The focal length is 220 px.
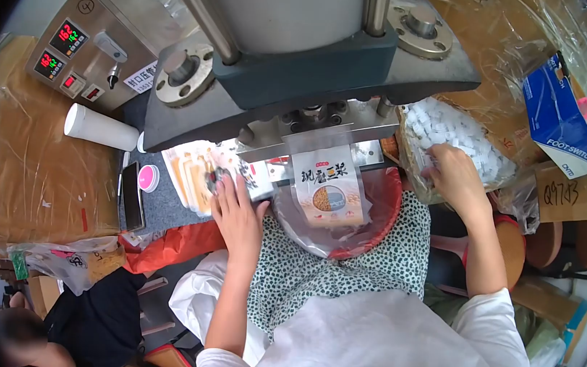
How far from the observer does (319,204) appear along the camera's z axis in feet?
1.101

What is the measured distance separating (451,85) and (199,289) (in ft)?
2.266

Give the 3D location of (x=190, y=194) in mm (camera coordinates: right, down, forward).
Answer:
(-196, 20, 391)

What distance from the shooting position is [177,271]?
40.52 inches

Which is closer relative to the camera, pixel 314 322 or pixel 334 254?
pixel 314 322

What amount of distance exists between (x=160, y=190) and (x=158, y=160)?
70 mm

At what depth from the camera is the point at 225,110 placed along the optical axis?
12.3cm

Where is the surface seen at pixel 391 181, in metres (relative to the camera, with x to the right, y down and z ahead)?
(0.255, -0.006, 0.545)

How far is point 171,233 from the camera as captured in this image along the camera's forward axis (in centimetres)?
59.6

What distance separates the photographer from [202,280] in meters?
0.561

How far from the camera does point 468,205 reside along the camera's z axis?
203 millimetres

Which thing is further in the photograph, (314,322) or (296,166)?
(296,166)

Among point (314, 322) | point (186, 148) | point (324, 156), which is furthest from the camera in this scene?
point (186, 148)

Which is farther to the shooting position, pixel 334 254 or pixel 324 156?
pixel 334 254

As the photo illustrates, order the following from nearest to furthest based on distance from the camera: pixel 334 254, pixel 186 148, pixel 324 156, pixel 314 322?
pixel 314 322 → pixel 324 156 → pixel 186 148 → pixel 334 254

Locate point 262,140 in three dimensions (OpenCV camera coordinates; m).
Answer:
(-0.037, -0.051, 0.256)

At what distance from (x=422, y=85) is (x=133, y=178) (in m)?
0.565

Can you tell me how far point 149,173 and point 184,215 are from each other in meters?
0.129

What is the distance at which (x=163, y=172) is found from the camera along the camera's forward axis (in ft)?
1.395

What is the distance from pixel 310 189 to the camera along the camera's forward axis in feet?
1.082

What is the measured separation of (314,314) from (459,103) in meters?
0.363

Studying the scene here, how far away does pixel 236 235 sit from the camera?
346 millimetres

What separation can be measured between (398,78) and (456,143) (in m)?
0.272
